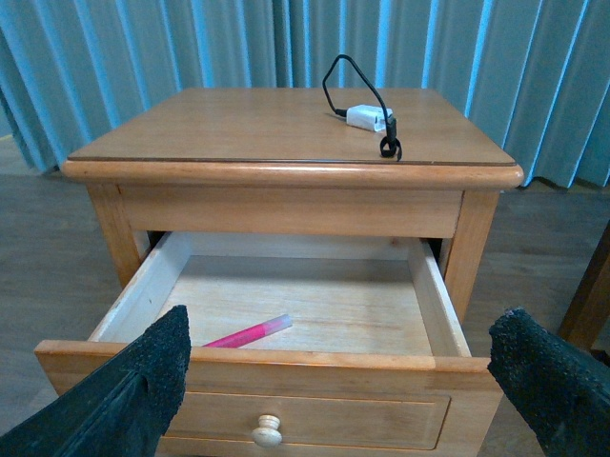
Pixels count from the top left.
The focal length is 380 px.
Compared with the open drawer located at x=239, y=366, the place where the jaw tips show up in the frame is higher.
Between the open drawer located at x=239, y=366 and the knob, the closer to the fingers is the open drawer.
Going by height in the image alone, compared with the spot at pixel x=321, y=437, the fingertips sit higher.
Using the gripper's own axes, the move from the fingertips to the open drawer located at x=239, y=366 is 59 mm to the left, 163 mm down and 123 mm forward.
